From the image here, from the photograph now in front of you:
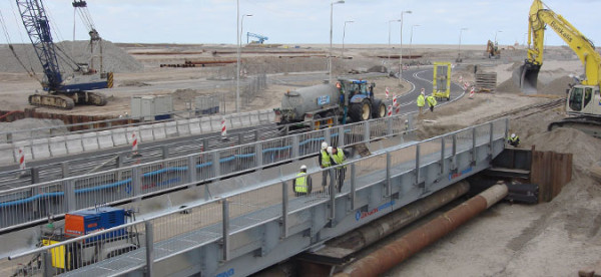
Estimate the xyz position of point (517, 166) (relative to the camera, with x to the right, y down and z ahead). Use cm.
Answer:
(839, 107, 2294)

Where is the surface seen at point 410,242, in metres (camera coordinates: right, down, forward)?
(2.88, 2.72, 15.55)

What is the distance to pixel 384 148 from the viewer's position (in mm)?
24719

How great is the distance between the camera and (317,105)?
86.2ft

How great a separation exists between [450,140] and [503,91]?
34.6m

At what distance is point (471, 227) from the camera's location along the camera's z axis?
19578 millimetres

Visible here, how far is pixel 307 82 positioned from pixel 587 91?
135 ft

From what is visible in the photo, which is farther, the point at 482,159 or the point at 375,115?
the point at 375,115

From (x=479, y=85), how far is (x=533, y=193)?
3380cm

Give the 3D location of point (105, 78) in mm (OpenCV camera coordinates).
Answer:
(-16470, -5038, 50125)

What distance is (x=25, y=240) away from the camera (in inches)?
482

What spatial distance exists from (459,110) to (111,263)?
3297 cm

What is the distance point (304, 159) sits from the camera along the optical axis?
843 inches

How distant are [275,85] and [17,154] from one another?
39.9 m

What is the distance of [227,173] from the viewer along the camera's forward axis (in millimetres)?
17953

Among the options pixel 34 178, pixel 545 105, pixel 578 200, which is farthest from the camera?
pixel 545 105

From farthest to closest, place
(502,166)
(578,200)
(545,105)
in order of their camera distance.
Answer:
1. (545,105)
2. (502,166)
3. (578,200)

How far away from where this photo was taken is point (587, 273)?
1179cm

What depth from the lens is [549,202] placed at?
21.2 m

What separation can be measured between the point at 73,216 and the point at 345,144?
14.1m

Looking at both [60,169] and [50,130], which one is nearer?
[60,169]

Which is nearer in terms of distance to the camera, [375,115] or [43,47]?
[375,115]

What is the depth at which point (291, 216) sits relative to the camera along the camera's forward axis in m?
12.7
